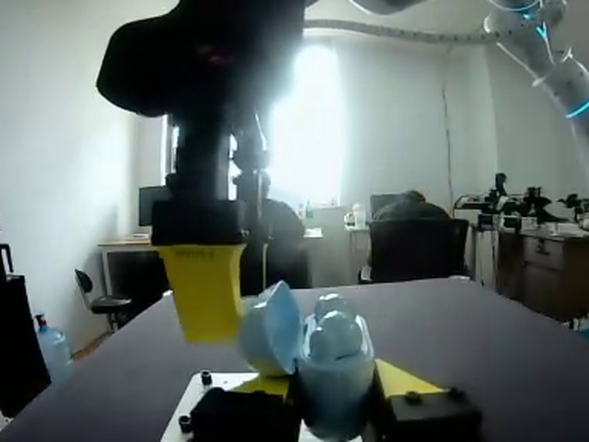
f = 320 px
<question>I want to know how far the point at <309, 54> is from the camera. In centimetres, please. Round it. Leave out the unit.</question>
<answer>272</answer>
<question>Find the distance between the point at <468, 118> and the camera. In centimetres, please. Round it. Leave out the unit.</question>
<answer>266</answer>
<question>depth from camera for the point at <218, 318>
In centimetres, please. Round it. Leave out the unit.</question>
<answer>10</answer>
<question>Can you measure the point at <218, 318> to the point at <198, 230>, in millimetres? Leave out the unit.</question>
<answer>30</answer>
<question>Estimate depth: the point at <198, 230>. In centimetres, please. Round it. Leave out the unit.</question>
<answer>10</answer>
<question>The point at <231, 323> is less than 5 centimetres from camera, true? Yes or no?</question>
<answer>No</answer>
